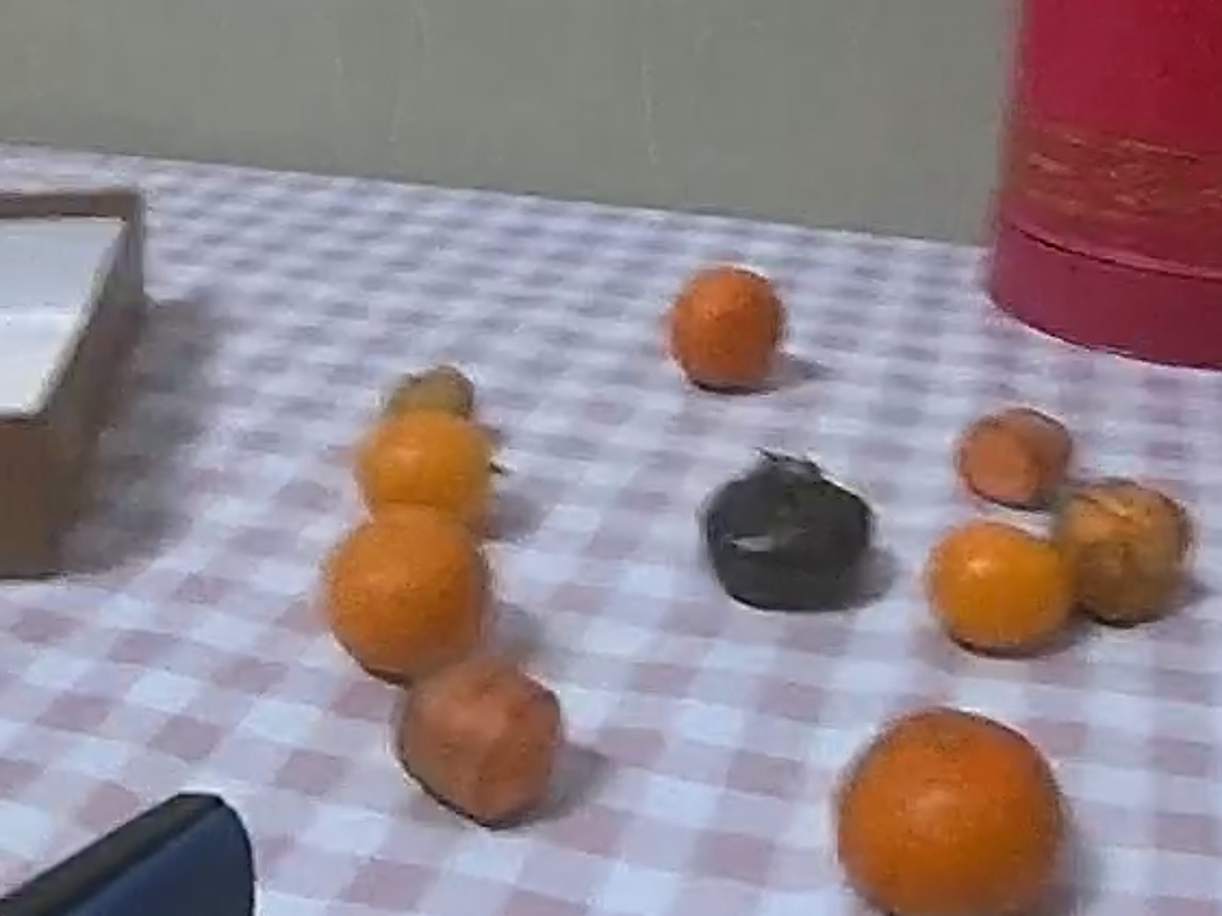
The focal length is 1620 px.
**Which horizontal direction in the camera image points from the small orange at pixel column 947, row 819 toward the brownish fruit at pixel column 476, row 732: right or left?**
left

**To widen the gap between the brownish fruit at pixel column 476, row 732 and the small orange at pixel column 947, row 819 by moving only the small orange at pixel column 947, row 819, should it be shoved right or left in the image?**
right

